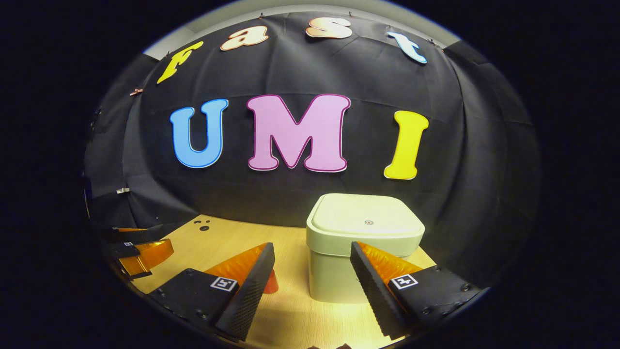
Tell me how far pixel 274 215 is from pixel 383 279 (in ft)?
2.07

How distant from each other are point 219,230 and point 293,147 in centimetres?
55.0

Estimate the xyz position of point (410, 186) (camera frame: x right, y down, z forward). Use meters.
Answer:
(0.425, 0.035, 0.569)

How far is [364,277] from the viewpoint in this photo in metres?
0.09

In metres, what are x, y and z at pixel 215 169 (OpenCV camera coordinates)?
(-0.387, -0.045, 0.549)

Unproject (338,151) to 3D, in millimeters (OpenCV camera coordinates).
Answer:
(97, -105, 519)

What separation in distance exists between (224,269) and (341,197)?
312 millimetres

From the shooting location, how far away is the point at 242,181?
57.5 centimetres

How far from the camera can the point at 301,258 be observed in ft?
1.57

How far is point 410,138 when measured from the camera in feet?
1.60

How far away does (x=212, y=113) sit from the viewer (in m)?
0.44

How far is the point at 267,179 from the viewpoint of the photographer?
56.9 centimetres

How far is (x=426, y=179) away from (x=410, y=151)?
184 millimetres

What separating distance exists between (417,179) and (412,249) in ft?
1.63

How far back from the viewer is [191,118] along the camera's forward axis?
1.442 ft

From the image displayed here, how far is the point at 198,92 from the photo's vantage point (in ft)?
1.32

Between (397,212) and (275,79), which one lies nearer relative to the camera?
(397,212)

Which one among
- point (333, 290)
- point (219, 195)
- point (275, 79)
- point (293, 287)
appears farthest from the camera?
point (219, 195)

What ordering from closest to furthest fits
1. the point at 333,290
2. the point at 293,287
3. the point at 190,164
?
1. the point at 333,290
2. the point at 293,287
3. the point at 190,164

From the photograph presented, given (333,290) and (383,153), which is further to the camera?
(383,153)

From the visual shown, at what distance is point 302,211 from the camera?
637 millimetres

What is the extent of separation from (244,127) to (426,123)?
69.5 cm

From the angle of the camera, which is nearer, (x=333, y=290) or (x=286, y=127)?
(x=333, y=290)
